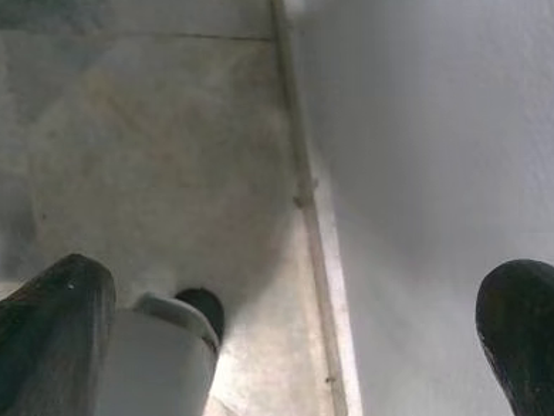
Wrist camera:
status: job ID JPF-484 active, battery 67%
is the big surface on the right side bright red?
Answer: No, it's pale grey or white.
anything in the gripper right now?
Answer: No, the gap between the two dark fingers looks empty.
Of the pale marble floor at pixel (145, 156) and the white wall at pixel (502, 101), which has the smaller depth?
Answer: The white wall
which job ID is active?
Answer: JPF-484
What's the range from the camera to pixel (74, 250), in inches?
Answer: 24.6 inches
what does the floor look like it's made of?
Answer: It looks like stone tile, possibly marble.
Of pixel (368, 305) and pixel (148, 199), which one is farther from the camera?
Answer: Pixel (148, 199)
